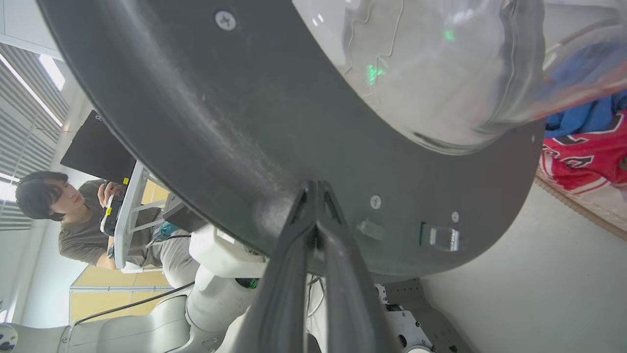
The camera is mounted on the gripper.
Question: For this image, determine the depth of point (525, 311). Give it in mm.
Answer: 443 mm

Question: Compute the norm of the vector from point (505, 249) to point (525, 311). Give it in mm.
Answer: 117 mm

Question: what is distance of point (555, 244) to the camera
Give it in mm.
Answer: 430 mm

Question: What's the 3D distance point (510, 334) to point (548, 281) in mm?
Answer: 127 mm

Question: What depth would a depth sensor at the camera report for point (548, 281) in mm?
Answer: 428 mm

Question: Determine the distance from point (555, 244) to point (521, 222). Give it in mm.
Answer: 65 mm

